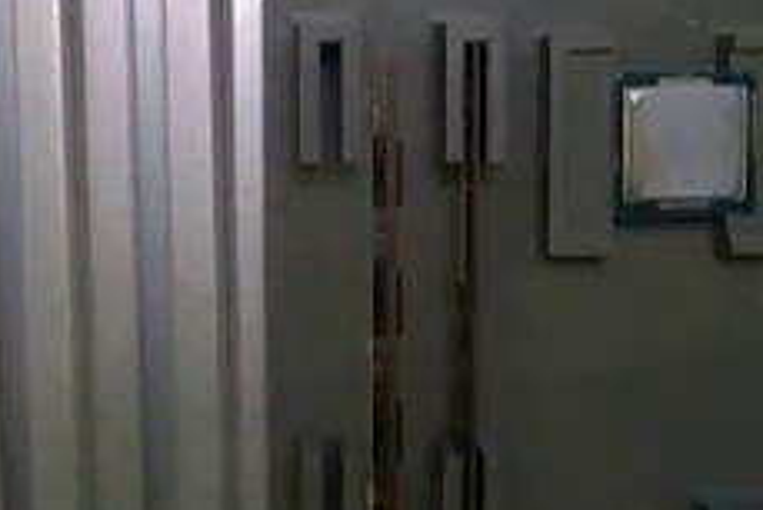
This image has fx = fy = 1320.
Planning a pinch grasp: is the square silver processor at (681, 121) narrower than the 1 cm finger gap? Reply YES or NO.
NO
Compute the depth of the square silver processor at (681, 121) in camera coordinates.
~0.334 m
